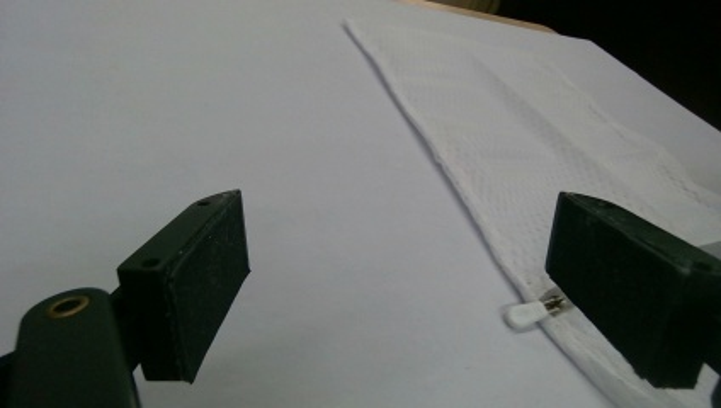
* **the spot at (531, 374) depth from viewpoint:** 6.8 inches.
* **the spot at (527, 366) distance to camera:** 6.8 inches.
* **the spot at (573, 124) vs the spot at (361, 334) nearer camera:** The spot at (361, 334).
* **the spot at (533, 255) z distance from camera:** 8.8 inches.
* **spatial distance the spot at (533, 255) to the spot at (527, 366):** 2.9 inches.
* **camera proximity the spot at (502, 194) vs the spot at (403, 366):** The spot at (403, 366).
